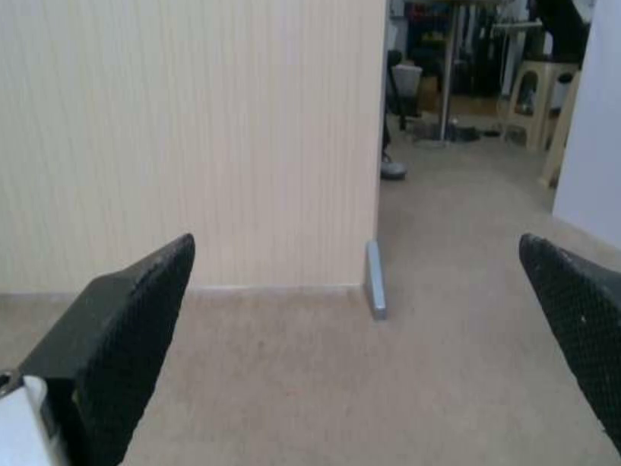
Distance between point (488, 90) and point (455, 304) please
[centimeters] 405.8
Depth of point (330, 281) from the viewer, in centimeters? 102.8
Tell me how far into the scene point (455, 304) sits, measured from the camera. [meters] 0.964
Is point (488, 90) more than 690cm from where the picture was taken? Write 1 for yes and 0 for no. 0
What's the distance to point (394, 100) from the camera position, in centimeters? 290.0
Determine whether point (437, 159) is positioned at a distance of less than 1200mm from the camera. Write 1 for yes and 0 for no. 0
